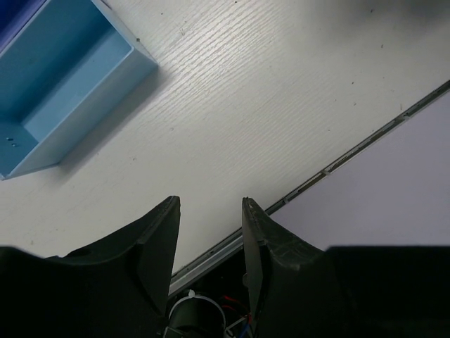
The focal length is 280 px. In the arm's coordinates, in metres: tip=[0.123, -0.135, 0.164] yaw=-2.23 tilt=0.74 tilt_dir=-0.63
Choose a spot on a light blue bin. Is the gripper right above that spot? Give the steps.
Light blue bin: at (74, 61)
Where the gripper would land: (220, 166)
Gap right in the picture: about -0.153 m
Gap up in the picture: about 0.112 m
Picture right, in the arm's axes = (cos(yaw), sin(yaw)) = (cos(-2.23), sin(-2.23)) = (-0.612, -0.790)
Picture up, in the arm's axes = (-sin(yaw), cos(yaw)) = (0.790, -0.612)
Move = gap right * picture right + gap up * picture up = -0.153 * (-0.612, -0.790) + 0.112 * (0.790, -0.612) = (0.182, 0.052) m
Goal = tip + move = (0.123, -0.135) + (0.182, 0.052) = (0.305, -0.083) m
Distance to move = sqrt(0.182^2 + 0.052^2) = 0.189 m
Lined up (within 0.02 m)? 0.189 >= 0.02, so no
